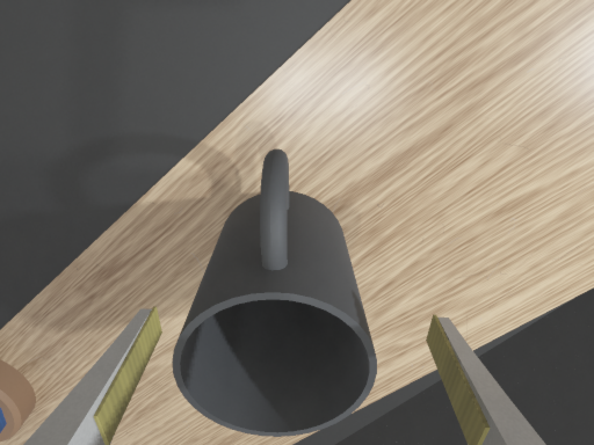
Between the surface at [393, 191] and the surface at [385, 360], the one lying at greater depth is the surface at [385, 360].
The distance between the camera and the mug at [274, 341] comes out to 198 millimetres.
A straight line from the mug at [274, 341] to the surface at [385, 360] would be 112 millimetres long.
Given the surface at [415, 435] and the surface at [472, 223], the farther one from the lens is the surface at [415, 435].
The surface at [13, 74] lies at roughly 174 millimetres from the camera.
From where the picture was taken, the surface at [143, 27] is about 165 millimetres away.
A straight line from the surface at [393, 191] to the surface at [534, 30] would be 101 millimetres long.
